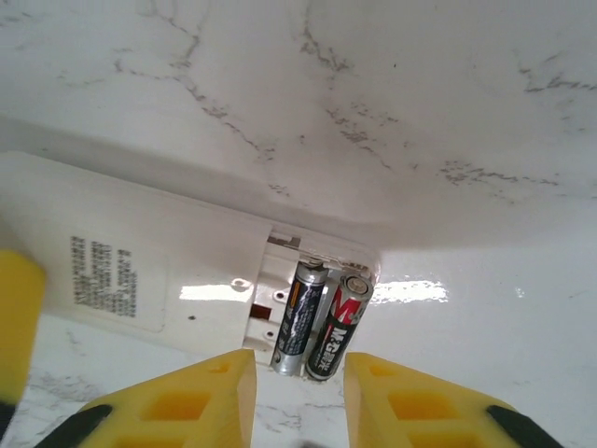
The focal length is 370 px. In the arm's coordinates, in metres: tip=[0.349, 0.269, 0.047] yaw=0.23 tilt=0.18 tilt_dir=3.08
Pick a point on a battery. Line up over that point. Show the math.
Battery: pixel (353, 294)
Spot straight below the gripper: (313, 318)
Error right in the image ≈ 0.012 m
Error up in the image ≈ 0.011 m
Image right, in the arm's axes = (cos(yaw), sin(yaw)) = (cos(0.23), sin(0.23)) = (0.974, 0.228)
Image up, in the arm's axes = (-sin(yaw), cos(yaw)) = (-0.228, 0.974)
Move = error right × image right + error up × image up = 0.012 × (0.974, 0.228) + 0.011 × (-0.228, 0.974) = (0.009, 0.013) m
Goal = tip + move = (0.349, 0.269) + (0.009, 0.013) = (0.358, 0.282) m
Distance to move = √(0.009² + 0.013²) = 0.016 m
Lined up to begin with (within 0.02 m)? 0.016 < 0.02, so yes
